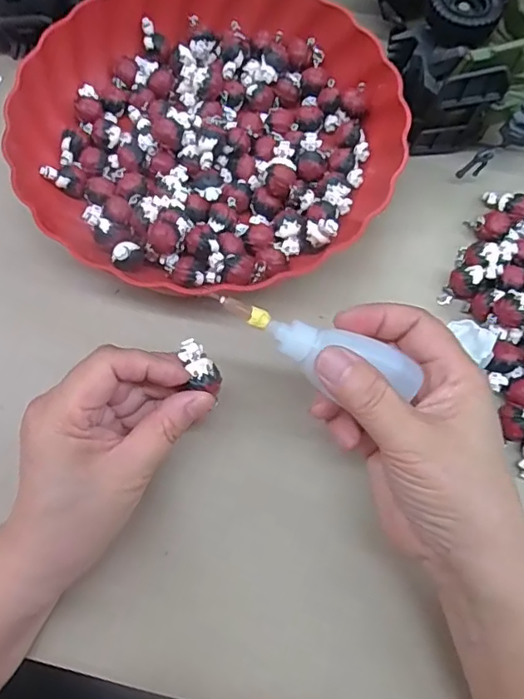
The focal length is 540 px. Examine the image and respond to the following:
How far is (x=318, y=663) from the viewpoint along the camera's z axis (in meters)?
0.272

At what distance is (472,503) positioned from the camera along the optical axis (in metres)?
0.220

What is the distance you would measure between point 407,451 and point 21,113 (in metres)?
0.312

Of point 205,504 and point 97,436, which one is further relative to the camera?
point 205,504

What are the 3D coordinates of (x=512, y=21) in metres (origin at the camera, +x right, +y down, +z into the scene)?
(0.154, -0.203, 0.352)

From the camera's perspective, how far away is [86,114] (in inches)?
14.71

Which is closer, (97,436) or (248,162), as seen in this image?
(97,436)

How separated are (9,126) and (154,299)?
0.459 ft

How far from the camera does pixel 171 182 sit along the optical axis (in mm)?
355

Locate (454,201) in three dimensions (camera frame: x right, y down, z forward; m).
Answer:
(0.130, -0.100, 0.379)

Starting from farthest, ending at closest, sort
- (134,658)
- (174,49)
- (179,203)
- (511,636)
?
(174,49) > (179,203) > (134,658) > (511,636)

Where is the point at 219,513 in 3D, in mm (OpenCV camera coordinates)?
(-24, 90, 292)

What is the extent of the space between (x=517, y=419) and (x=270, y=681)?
193 mm

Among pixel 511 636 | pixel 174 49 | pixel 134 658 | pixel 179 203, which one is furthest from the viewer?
pixel 174 49

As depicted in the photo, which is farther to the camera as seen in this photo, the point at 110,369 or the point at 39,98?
the point at 39,98

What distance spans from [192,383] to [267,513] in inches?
3.46

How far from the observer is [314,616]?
0.279m

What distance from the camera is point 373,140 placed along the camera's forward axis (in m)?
0.373

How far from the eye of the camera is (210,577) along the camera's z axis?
11.13 inches

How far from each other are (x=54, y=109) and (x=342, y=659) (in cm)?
38.2

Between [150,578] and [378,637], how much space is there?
122 mm

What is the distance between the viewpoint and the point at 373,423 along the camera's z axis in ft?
0.726

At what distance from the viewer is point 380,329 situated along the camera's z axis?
257 mm
